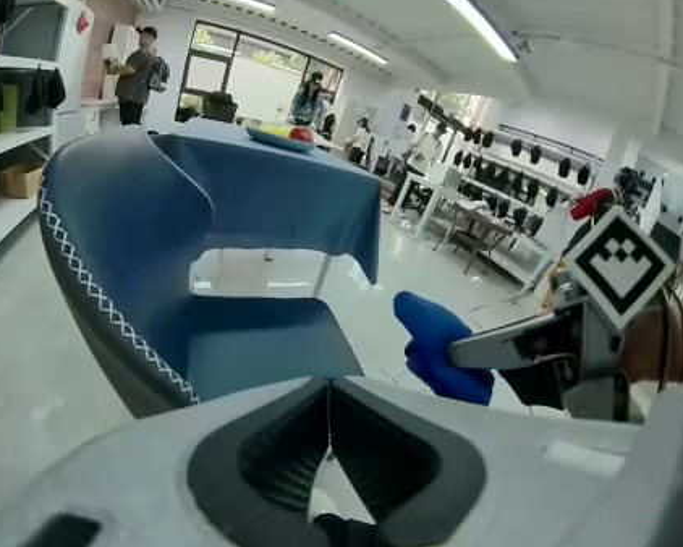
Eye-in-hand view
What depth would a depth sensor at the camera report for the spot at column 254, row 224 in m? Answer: 0.65
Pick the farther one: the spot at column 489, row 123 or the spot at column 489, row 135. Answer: spot at column 489, row 123
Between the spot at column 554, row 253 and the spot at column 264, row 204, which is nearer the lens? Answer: spot at column 264, row 204
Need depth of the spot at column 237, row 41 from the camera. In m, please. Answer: 3.46
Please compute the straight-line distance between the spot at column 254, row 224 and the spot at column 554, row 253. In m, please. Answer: 3.55
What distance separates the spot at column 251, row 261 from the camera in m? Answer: 1.50
